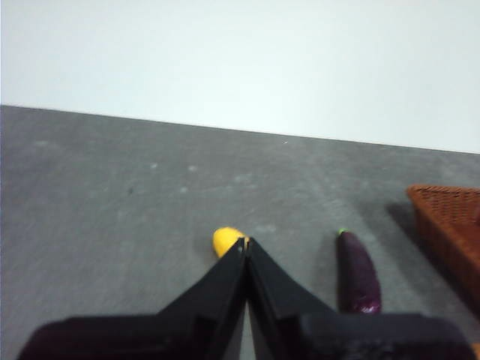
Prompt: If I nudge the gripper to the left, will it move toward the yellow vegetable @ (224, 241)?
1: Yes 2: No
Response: 1

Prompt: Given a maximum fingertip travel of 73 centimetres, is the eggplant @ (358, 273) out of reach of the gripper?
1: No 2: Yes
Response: 1

